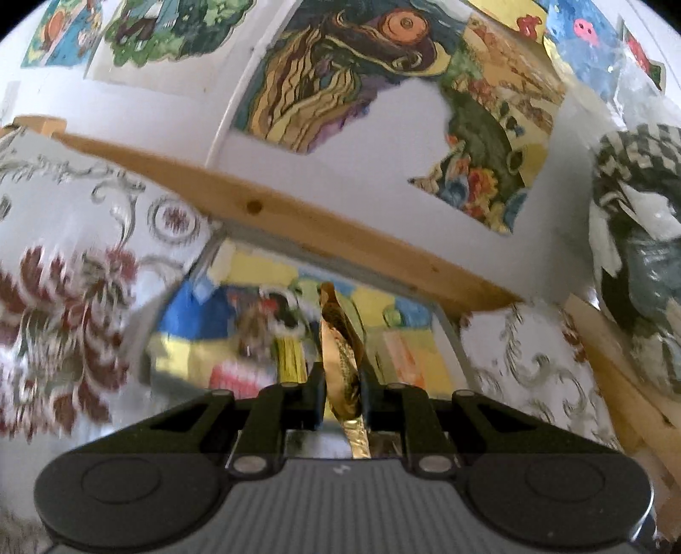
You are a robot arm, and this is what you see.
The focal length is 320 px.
depth reading for pixel [80, 338] ... 18 cm
pixel [325, 455] z distance from camera ... 25 cm
distance from pixel [367, 199] to pixel [352, 67] ... 22 cm
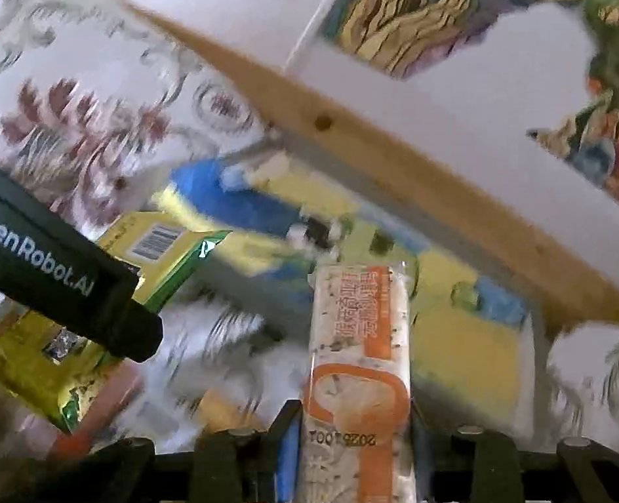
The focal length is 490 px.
depth reading for pixel [423, 289] ... 49 cm
pixel [183, 437] z distance from camera ... 26 cm
distance from pixel [79, 88] to pixel [256, 295] ... 25 cm
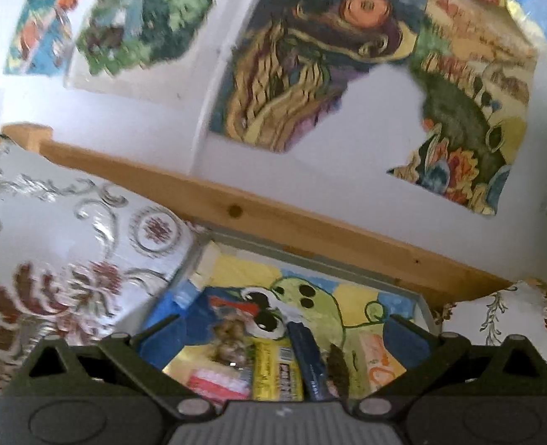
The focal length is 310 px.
depth reading for pixel [140, 221] ... 34 cm
pixel [332, 197] z distance from camera ... 49 cm
distance from pixel [161, 9] to pixel [475, 261] ... 73 cm
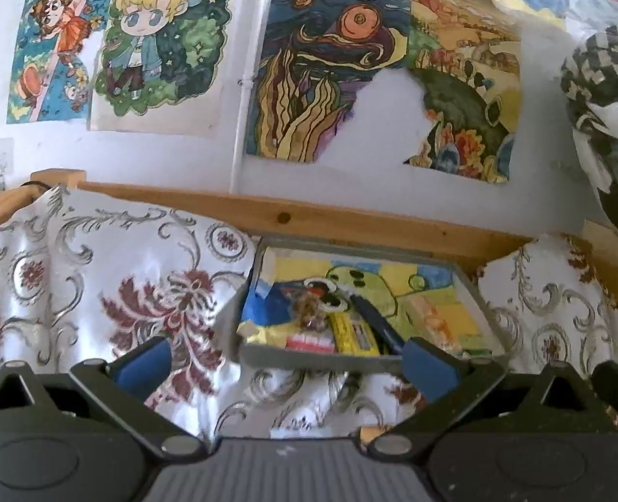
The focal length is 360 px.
depth reading for pixel [502, 251] ... 63 cm
pixel [582, 387] z distance from camera ... 7 cm
distance from pixel [323, 8] to pixel [386, 336] ... 56 cm
